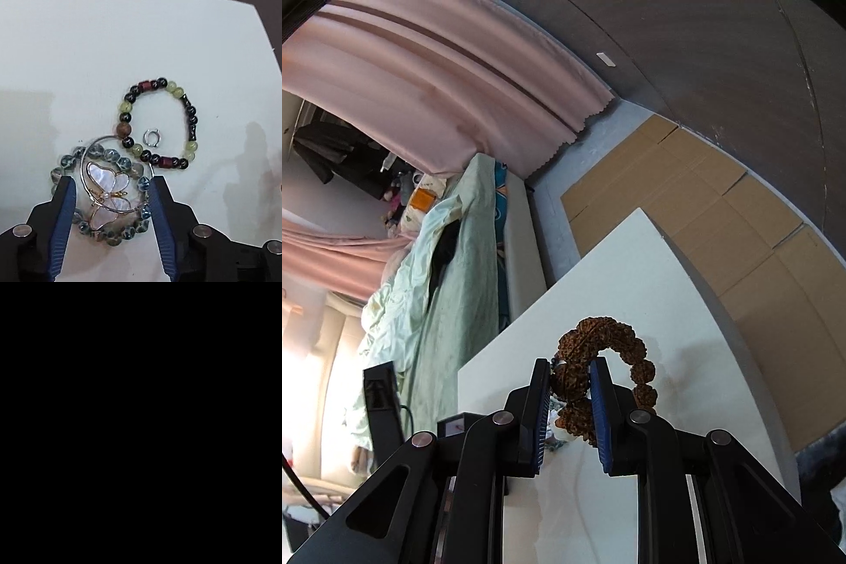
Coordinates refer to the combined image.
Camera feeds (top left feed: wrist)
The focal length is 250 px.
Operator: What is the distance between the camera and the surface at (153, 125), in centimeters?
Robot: 17.4 centimeters.
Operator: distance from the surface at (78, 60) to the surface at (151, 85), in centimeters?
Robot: 5.3 centimeters.
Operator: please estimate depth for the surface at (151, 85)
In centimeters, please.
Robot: 17.3 centimeters.
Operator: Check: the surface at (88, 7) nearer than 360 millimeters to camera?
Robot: Yes.
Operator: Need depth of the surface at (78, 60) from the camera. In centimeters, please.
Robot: 16.2 centimeters.
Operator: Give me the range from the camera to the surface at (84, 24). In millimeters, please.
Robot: 168 millimeters.
